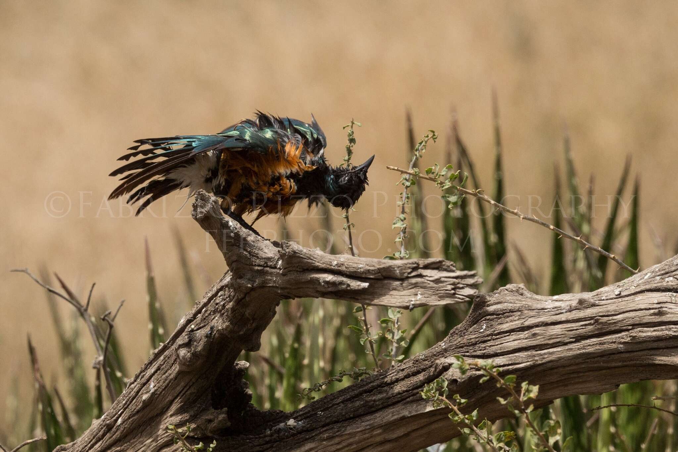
Q1. The thorny twig at 525,217 — how long is it?
A1. Best guess, 164 mm.

Q2. Out of the green grass blade at 499,198 and the leafy sprig at 407,198, which one is the farther away?
A2. The green grass blade is farther.

Q3. Teleop here, how wide is the bird so I can set the jaws?
A3. roughly 81 mm

Q4. The bird at 243,169 from the thorny twig at 525,217, distance?
A4. I'd say 246 mm.

Q5. Give me the longest visible dimension of the bird.
A5. Roughly 196 mm.

Q6. So which is further, the bird or the thorny twig at 525,217?
A6. The more distant is the bird.

